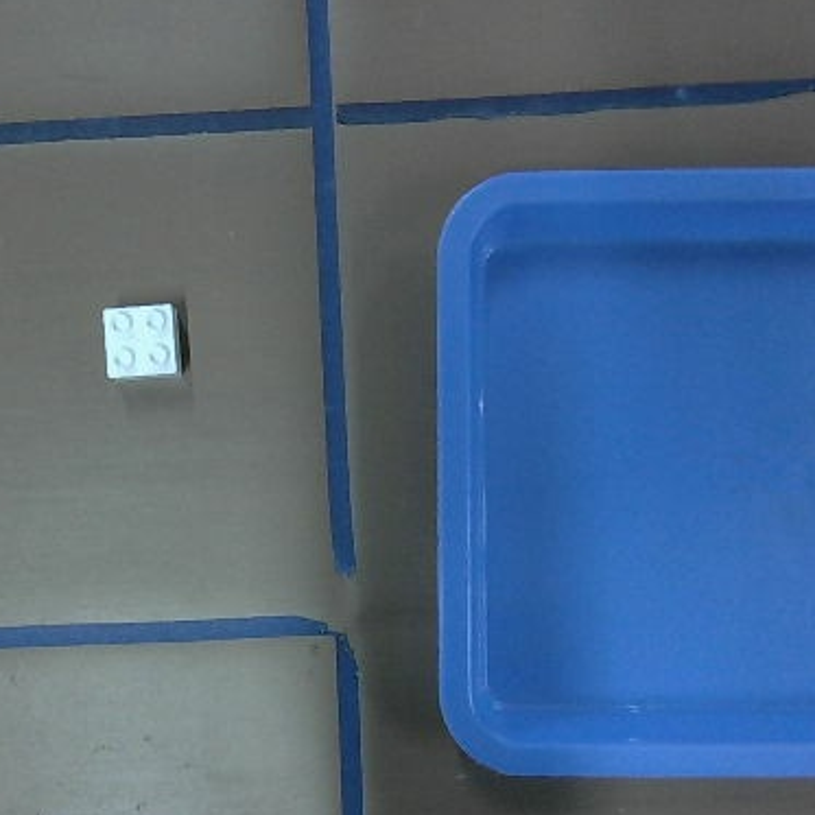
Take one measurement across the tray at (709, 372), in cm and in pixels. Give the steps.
True size ≈ 26.5 cm
Edges: (709, 171), (709, 774)
Size in the image = 774 - 171 = 603 px
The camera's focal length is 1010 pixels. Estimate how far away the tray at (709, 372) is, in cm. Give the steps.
Depth = focal length · true size / size in the image = 1010 · 26.5 / 603 = 44.4 cm
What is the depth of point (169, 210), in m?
0.484
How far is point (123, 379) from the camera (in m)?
0.485
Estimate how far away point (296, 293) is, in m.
0.481
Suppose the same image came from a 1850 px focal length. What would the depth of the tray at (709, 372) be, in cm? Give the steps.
Depth = focal length · true size / size in the image = 1850 · 26.5 / 603 = 81.3 cm
